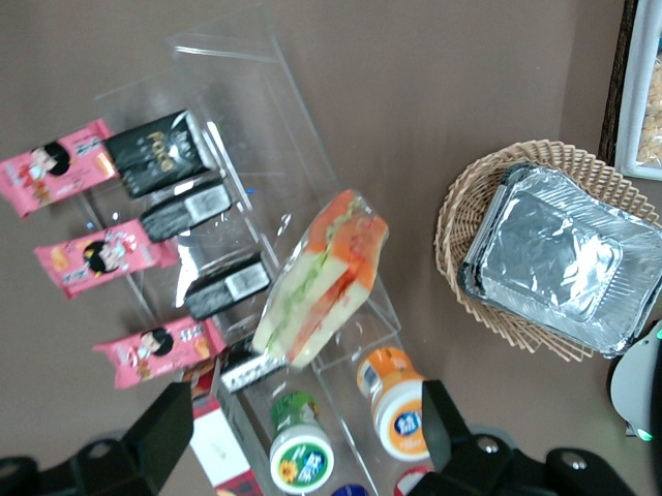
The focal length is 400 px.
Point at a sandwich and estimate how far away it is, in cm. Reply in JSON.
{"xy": [322, 274], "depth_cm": 23.1}
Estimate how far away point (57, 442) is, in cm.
47.1
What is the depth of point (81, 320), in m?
0.451
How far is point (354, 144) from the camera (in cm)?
46.7
